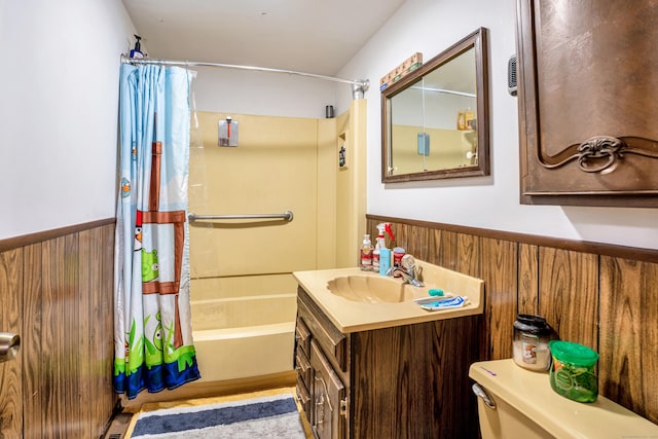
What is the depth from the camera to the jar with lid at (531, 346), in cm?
91.4
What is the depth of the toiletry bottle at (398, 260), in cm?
157.9
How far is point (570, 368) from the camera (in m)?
0.772
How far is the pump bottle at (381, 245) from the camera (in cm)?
170.4
